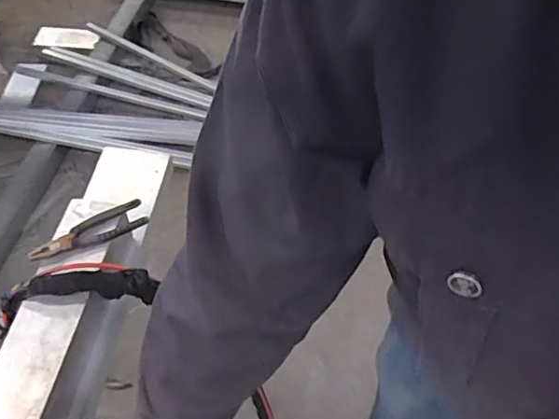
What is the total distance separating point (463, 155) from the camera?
0.23m

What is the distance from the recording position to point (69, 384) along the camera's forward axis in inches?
31.83

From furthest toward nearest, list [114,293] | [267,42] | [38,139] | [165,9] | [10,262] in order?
[165,9] → [38,139] → [10,262] → [114,293] → [267,42]

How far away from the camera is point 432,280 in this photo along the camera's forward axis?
0.27 metres

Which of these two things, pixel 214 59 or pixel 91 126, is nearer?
pixel 91 126

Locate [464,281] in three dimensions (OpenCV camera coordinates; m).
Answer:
(0.082, 0.032, 0.251)

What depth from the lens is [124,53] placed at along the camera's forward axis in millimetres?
2006

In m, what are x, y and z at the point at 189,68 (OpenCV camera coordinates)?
(-0.324, -0.508, 1.977)

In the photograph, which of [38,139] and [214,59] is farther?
[214,59]

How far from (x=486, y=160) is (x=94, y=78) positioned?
74.66 inches

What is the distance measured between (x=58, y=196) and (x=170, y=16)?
910mm

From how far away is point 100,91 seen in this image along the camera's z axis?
188.9cm

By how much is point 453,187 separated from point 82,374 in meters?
0.75

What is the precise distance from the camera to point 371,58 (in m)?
0.22

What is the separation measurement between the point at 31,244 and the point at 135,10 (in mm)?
1017

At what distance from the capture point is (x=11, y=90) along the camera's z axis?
1.88m

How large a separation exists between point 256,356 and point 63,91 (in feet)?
5.47

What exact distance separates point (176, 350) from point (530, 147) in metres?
0.36

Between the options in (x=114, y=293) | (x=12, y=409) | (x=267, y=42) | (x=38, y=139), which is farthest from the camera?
(x=38, y=139)

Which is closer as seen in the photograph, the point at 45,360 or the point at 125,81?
the point at 45,360

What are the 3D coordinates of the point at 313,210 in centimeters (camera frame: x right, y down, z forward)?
(2.0, 0.1, 33.0)

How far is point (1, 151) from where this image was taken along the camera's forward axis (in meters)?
1.81

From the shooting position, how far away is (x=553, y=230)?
0.23m
